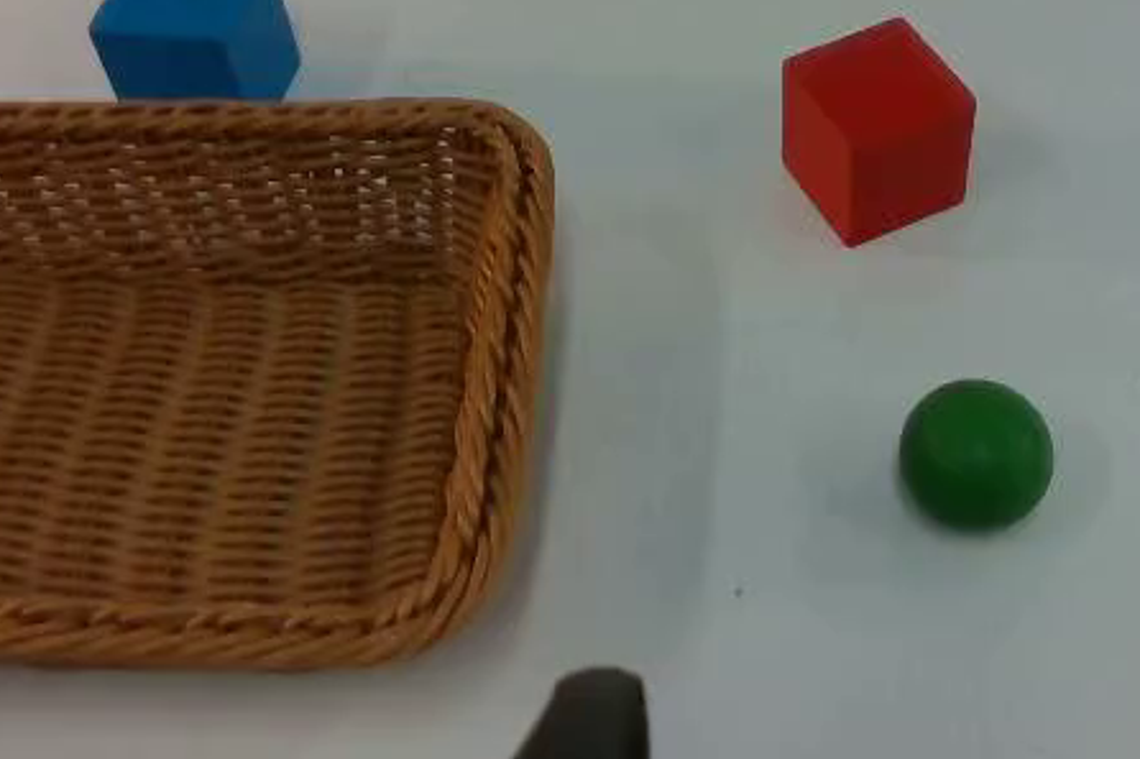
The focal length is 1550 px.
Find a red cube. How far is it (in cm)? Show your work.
Pixel: (878, 129)
Edge pixels: (841, 35), (915, 220)
Size in pixels = sqrt((915 - 841)**2 + (220 - 35)**2) = 199 px
Physical size ~ 6.8 cm
Distance from the camera = focal length * physical size / size in pixels = 1550 * 6.8 / 199 = 53.0 cm
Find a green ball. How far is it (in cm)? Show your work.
Pixel: (975, 453)
Edge pixels: (898, 456), (1054, 456)
Size in pixels = 1054 - 898 = 156 px
Physical size ~ 4.4 cm
Distance from the camera = focal length * physical size / size in pixels = 1550 * 4.4 / 156 = 43.7 cm
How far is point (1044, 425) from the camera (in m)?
0.44
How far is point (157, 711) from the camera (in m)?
0.43
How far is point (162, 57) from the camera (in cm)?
54.8
